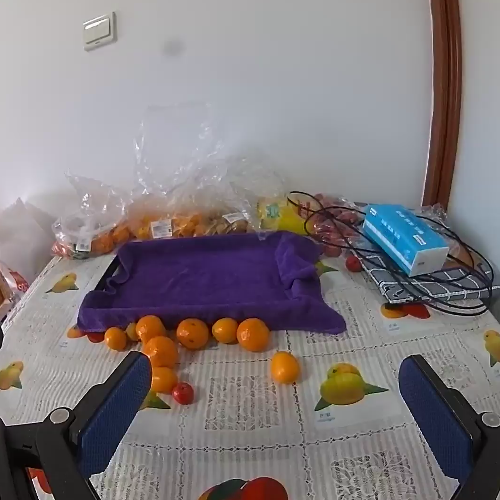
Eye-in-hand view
Q1. From the camera's view, which side of the small orange at 252,334 faces away from the blue tissue pack at 394,228, left or right, so a sideways reach there won't hit the blue tissue pack at 394,228?
A1. Left.

Q2. Counting objects from the left edge of the photo, would the small red fruit at 182,392 be counted before the blue tissue pack at 394,228?
A2. Yes.

Q3. Is the sign of range_to(the small red fruit at 182,392) minus range_to(the blue tissue pack at 394,228) positive or negative?
A3. Negative.

Q4. Towing the blue tissue pack at 394,228 and the small red fruit at 182,392 away from the lens together, is the blue tissue pack at 394,228 the trailing one?
A4. No.

